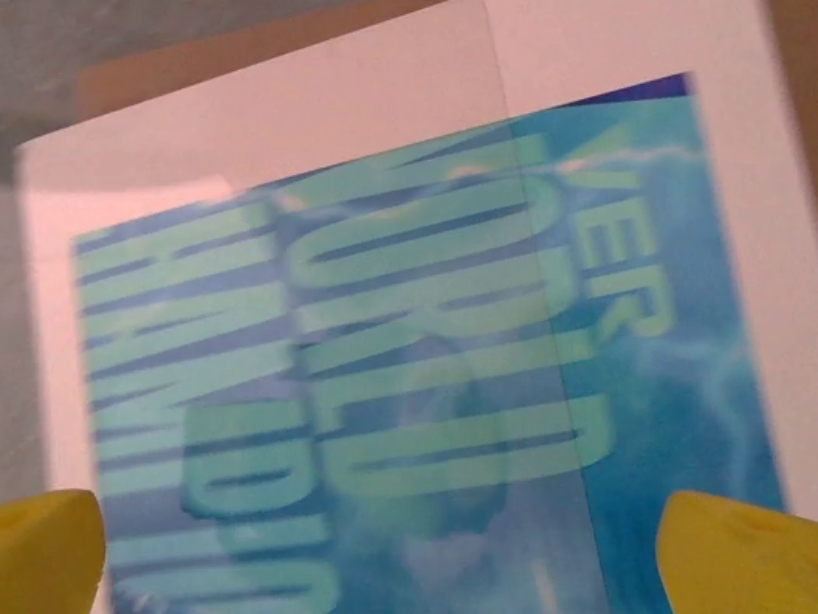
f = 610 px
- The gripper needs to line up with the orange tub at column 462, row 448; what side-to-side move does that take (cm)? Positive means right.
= not in the image
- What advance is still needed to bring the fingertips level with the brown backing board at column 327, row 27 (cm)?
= 19
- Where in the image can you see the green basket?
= no green basket visible
